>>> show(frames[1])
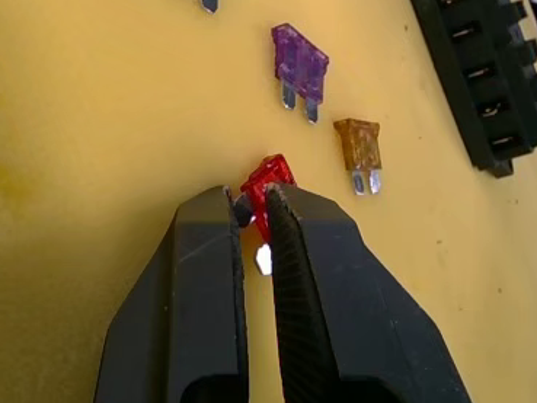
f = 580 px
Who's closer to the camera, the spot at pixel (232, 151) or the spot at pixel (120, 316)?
the spot at pixel (120, 316)
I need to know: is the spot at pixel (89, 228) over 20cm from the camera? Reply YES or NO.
NO
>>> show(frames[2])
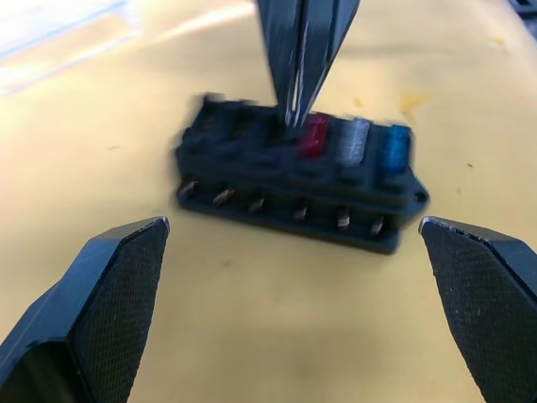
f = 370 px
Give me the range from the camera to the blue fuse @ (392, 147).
about 14.4cm
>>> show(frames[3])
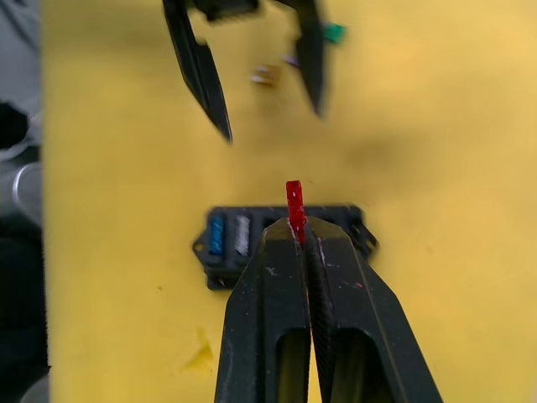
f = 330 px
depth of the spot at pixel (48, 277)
about 20.0cm
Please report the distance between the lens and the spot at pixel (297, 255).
about 7.1cm
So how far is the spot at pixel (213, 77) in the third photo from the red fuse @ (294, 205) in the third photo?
about 9.9cm
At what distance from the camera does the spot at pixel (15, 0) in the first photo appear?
about 7.8cm
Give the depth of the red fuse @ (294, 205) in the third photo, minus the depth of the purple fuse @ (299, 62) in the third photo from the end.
-4.3cm
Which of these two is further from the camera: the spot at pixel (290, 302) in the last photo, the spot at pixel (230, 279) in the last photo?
the spot at pixel (230, 279) in the last photo
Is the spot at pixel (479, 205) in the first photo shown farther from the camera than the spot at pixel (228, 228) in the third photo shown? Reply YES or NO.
YES
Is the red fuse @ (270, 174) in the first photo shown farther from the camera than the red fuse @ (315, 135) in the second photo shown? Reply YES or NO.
NO
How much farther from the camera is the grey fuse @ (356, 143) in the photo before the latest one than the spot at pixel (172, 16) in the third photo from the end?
4.1cm
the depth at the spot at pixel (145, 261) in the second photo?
about 8.5cm
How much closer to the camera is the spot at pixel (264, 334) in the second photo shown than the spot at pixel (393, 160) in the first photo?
5.1cm
